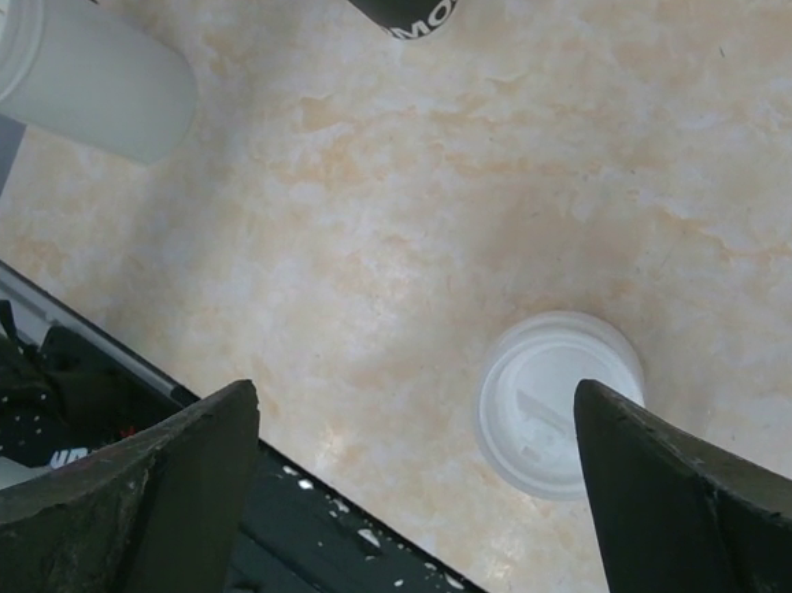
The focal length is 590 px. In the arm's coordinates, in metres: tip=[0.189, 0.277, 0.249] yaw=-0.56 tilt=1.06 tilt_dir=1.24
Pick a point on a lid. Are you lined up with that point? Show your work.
Lid: pixel (562, 347)
Going straight down, the gripper lands at: (557, 395)
Offset right in the image: about 0.005 m
Offset up in the image: about 0.026 m
Image right, in the arm's axes = (cos(yaw), sin(yaw)) = (cos(-0.56), sin(-0.56)) = (0.847, -0.531)
Image up, in the arm's axes = (-sin(yaw), cos(yaw)) = (0.531, 0.847)
Move = offset right * image right + offset up * image up = 0.005 * (0.847, -0.531) + 0.026 * (0.531, 0.847) = (0.018, 0.019) m
New position = tip + move = (0.189, 0.277) + (0.018, 0.019) = (0.207, 0.296) m
Length of the move = sqrt(0.018^2 + 0.019^2) = 0.026 m
Lined up (within 0.02 m)? 0.026 >= 0.02, so no
